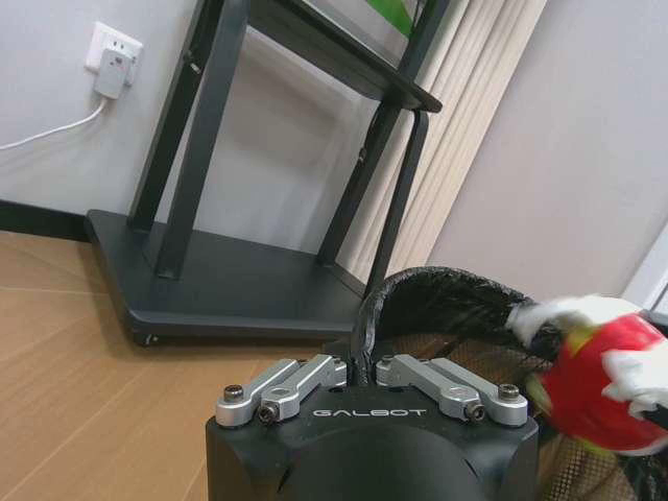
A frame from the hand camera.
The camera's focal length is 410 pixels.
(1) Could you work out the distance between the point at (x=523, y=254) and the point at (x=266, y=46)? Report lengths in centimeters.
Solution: 94.1 cm
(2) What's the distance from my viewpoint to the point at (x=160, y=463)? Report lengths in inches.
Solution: 18.2 in
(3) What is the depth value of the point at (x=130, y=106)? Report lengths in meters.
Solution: 0.839 m
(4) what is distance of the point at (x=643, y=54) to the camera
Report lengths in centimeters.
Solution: 111.6 cm
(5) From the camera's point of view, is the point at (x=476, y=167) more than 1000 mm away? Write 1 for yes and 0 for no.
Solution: 1
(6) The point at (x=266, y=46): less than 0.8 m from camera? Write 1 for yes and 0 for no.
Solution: 0
